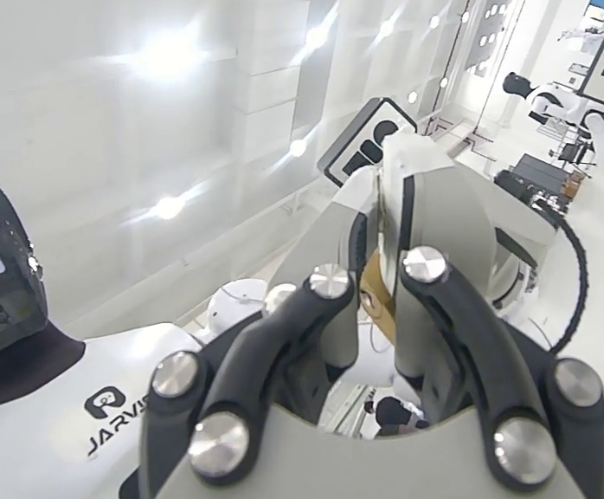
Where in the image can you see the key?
(379, 307)

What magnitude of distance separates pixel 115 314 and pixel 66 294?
59.7 cm

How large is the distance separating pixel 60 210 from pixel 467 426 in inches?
153.19

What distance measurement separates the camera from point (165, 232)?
4325 millimetres

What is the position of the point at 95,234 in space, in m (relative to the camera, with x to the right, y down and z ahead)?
(-1.769, -0.137, 3.772)

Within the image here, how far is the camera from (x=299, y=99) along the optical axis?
488.2cm

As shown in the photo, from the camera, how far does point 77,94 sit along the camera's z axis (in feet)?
9.85

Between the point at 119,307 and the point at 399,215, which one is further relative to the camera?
the point at 119,307

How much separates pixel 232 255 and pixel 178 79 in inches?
91.52

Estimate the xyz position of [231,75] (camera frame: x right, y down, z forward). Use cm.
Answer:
(-68.0, -165.8, 382.9)

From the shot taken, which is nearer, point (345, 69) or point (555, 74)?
point (345, 69)

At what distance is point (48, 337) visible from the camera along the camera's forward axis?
58.8 cm

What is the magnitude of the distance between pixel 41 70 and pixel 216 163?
1822mm

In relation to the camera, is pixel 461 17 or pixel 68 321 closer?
pixel 68 321

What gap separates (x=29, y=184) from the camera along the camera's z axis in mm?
3139

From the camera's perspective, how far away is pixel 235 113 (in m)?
4.12

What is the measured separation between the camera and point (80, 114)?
10.178ft

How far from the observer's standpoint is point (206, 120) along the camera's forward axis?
3939mm
